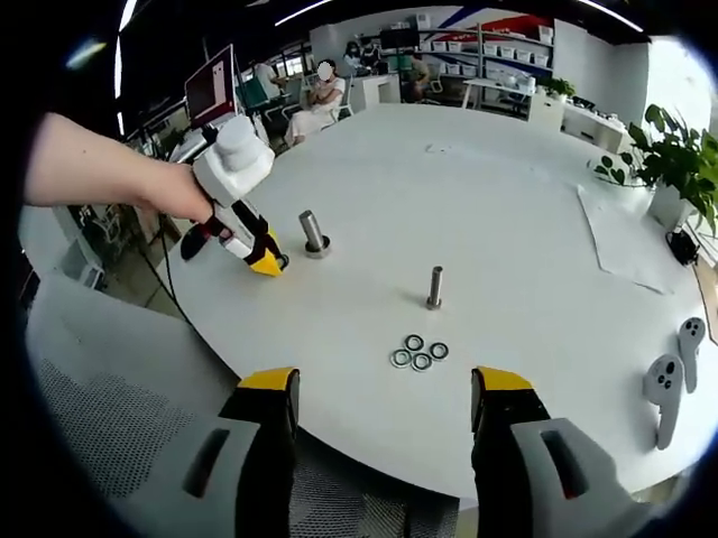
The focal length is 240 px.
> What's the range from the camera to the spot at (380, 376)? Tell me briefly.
Looks like 8.2 inches.
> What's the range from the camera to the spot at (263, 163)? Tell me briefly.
Looks like 7.7 inches.
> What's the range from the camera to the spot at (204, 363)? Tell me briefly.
Looks like 9.4 inches.
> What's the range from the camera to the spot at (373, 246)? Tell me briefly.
Looks like 12.7 inches.
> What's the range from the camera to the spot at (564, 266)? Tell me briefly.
Looks like 10.0 inches.
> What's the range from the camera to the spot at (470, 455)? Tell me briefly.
Looks like 5.6 inches.
